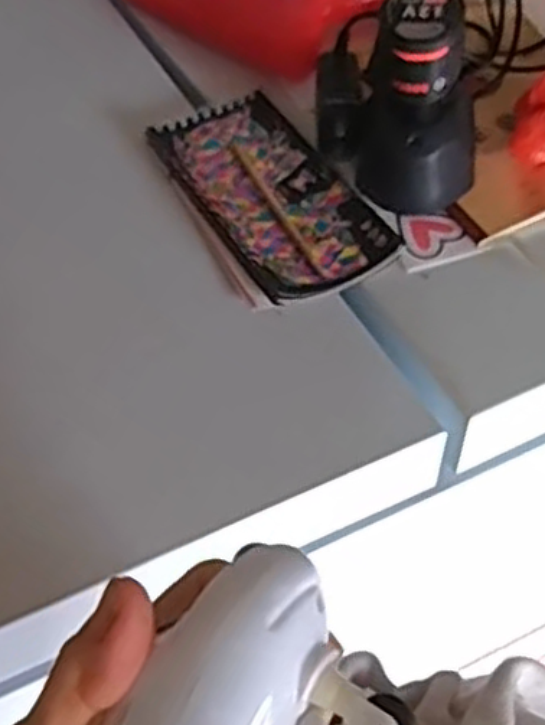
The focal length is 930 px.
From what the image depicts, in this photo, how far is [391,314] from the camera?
52.5 cm

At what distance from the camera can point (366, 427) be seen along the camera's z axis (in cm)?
47.8

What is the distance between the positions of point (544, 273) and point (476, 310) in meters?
0.05

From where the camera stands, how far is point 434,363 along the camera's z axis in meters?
0.50

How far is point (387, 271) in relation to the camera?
0.54m

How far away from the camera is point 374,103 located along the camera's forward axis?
0.58 meters

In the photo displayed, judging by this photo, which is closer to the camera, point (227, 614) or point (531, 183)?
point (227, 614)

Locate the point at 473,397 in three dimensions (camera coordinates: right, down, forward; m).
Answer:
(0.104, 0.018, 0.487)

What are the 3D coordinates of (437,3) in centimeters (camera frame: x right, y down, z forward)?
(8.6, -18.6, 50.9)

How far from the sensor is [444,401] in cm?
48.8

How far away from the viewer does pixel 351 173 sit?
1.943ft

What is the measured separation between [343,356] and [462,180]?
149 mm

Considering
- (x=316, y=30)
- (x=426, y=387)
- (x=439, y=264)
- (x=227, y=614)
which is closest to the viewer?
(x=227, y=614)

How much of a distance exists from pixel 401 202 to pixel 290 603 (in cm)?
39.7

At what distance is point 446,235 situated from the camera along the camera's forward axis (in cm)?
55.8

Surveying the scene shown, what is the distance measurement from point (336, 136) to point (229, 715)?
43.9cm

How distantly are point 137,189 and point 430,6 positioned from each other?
0.665 feet

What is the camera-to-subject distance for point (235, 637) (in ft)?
0.67

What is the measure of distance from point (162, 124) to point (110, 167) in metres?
0.05

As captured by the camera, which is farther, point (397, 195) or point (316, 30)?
point (316, 30)

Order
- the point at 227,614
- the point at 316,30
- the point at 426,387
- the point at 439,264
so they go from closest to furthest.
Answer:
1. the point at 227,614
2. the point at 426,387
3. the point at 439,264
4. the point at 316,30

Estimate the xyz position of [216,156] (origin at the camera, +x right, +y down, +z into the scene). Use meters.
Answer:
(-0.036, -0.130, 0.609)

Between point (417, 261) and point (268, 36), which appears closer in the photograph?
point (417, 261)
